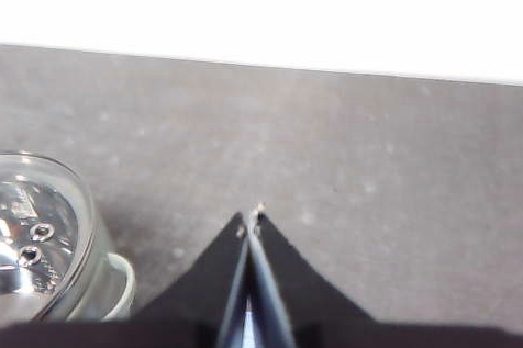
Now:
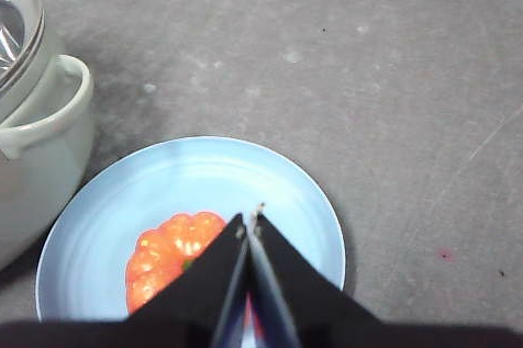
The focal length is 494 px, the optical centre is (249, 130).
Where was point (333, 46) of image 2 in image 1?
[344, 207]
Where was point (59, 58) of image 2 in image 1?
[107, 256]
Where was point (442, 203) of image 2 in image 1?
out of view
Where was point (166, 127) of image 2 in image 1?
hidden
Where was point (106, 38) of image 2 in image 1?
[139, 202]
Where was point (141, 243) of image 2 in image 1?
out of view
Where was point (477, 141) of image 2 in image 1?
[483, 307]
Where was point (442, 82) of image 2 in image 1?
[446, 245]
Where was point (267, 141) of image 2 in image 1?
hidden
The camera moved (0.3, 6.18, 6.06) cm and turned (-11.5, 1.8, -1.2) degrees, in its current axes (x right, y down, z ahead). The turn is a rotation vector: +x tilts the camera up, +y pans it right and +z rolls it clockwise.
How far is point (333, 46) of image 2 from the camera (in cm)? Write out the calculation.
In image 1: (344, 207)
Lens distortion: small
With the camera's turn undone = (344, 207) rotated by (11.5, -1.8, 1.2) degrees = (326, 109)
Shift in y = 109 − 46 = 63 px
Pixels from centre = 109 − 130 = -21 px
Depth = (focal length × move down − pixels from centre × move ahead) / shift = (494 × 6.18 − (-21) × 6.06) / 63 = (3052.92 − (-127.26)) / 63 = 3180.18 / 63 = 50.5 cm
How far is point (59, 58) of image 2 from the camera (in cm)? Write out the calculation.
In image 1: (107, 256)
Lens distortion: small
With the camera's turn undone = (107, 256) rotated by (11.5, -1.8, 1.2) degrees = (93, 152)
Shift in y = 152 − 58 = 94 px
Pixels from centre = 152 − 130 = 22 px
Depth = (focal length × move down − pixels from centre × move ahead) / shift = (494 × 6.18 − 22 × 6.06) / 94 = (3052.92 − 133.32) / 94 = 2919.6 / 94 = 31.1 cm
